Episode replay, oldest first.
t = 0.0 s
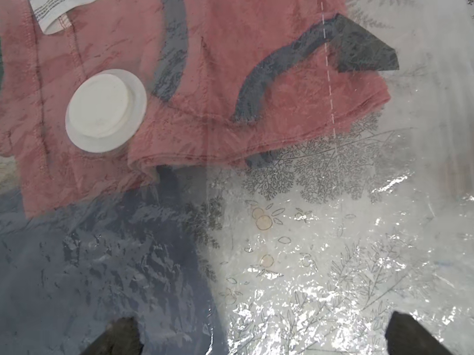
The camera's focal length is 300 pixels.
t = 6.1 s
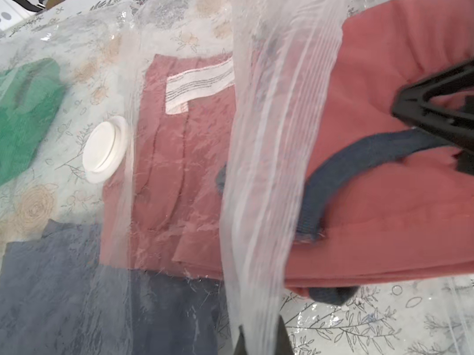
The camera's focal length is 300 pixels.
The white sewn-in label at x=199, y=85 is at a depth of 25.3 cm.
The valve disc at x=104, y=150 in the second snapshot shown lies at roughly 23.5 cm from the camera.
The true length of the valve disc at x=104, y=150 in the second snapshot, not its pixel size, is 5.6 cm.
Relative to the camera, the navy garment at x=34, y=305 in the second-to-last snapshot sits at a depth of 19.8 cm.
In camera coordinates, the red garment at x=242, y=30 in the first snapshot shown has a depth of 20.6 cm.
